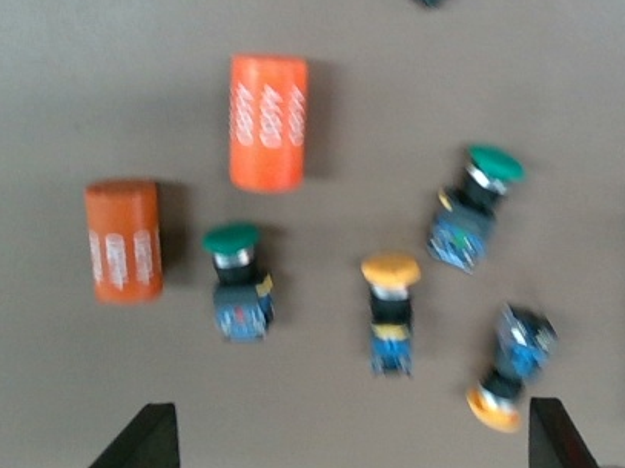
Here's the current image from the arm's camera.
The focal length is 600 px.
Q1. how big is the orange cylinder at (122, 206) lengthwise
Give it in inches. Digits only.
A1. 3.3

